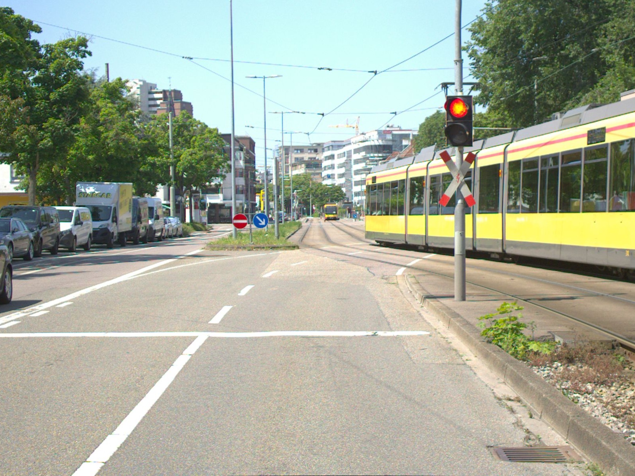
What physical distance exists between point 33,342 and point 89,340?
64 centimetres

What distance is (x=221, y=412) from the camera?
10.4 meters

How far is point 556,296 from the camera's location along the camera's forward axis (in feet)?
69.9

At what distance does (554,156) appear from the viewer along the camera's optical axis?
97.5 feet

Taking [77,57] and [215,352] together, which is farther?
[77,57]

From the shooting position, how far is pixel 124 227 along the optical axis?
210 ft

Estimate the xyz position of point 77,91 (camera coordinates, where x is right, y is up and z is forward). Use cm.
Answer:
(-1076, 652, 6119)

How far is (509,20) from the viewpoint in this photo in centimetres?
6397

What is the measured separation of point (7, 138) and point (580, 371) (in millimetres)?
42606

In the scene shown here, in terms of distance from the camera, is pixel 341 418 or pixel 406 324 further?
pixel 406 324

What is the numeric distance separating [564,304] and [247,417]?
33.6ft

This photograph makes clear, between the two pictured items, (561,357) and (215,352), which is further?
(215,352)

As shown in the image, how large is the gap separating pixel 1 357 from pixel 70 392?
2.99m

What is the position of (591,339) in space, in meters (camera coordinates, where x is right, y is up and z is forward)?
(2.73, -1.01, 13.57)

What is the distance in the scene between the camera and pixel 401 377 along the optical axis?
12628 mm

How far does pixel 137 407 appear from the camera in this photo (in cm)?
1057

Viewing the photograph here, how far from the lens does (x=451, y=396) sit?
11.2 m

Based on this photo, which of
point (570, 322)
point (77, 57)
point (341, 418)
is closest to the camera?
point (341, 418)

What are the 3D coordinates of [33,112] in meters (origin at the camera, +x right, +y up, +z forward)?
(-11.15, 4.90, 53.56)

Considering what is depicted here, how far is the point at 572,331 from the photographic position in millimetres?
15360

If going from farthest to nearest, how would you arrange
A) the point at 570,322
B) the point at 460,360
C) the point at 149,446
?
the point at 570,322, the point at 460,360, the point at 149,446

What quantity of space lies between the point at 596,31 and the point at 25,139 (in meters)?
26.2

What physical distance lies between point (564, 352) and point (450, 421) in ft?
12.1
